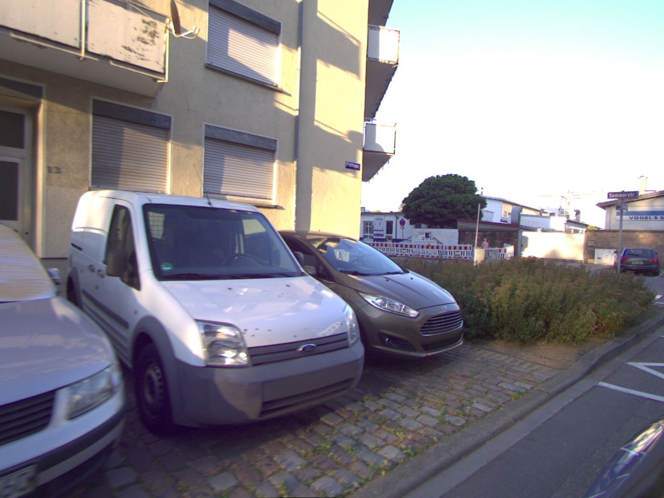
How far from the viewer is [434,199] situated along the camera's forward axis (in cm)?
3619

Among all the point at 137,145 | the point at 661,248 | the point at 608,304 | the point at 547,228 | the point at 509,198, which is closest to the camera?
the point at 608,304

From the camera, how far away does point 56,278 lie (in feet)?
9.71

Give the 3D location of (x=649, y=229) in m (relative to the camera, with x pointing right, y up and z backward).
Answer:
(19.79, 1.20, -27.26)

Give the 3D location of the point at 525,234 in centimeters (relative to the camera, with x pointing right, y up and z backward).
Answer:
(1440, 104, -3193)

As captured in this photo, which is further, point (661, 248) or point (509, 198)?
point (509, 198)

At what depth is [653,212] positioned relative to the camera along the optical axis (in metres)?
27.4

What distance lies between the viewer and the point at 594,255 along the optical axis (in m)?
29.1

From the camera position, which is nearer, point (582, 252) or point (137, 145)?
point (137, 145)

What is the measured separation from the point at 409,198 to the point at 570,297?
3262cm

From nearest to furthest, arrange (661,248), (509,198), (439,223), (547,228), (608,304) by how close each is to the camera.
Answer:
(608,304) < (661,248) < (547,228) < (439,223) < (509,198)

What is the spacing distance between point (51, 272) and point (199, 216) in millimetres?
1356

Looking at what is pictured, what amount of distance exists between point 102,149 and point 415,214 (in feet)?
107

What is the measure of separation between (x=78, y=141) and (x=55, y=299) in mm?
5699

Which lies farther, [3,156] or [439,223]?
[439,223]

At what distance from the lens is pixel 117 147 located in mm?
7672

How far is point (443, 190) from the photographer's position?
36462 millimetres

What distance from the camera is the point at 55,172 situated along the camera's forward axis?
6859 mm

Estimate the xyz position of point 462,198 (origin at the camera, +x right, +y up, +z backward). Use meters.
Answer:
(10.89, 4.04, -35.45)

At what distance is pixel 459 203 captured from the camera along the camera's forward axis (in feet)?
117

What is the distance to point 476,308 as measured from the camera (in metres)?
6.25

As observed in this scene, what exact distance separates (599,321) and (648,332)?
1211mm

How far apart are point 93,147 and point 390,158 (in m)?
9.71
